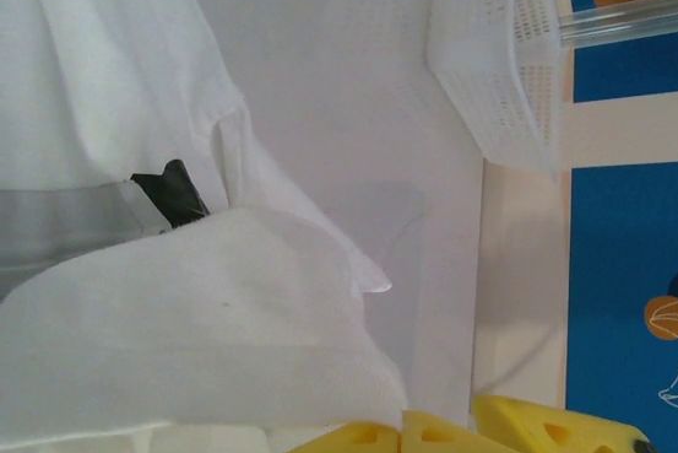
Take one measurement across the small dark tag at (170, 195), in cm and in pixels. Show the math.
True size: about 1.7 cm
Edge pixels: (153, 204), (191, 184)
Apparent size = sqrt((191 - 153)^2 + (204 - 184)^2) = 43 px
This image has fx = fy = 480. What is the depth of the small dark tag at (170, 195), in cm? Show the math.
Depth = focal length * true size / apparent size = 480 * 1.7 / 43 = 19.0 cm
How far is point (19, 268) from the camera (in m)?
0.169
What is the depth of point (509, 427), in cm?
11.4
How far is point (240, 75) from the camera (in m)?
0.275
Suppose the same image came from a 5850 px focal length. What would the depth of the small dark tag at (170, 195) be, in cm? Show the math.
Depth = focal length * true size / apparent size = 5850 * 1.7 / 43 = 231.3 cm
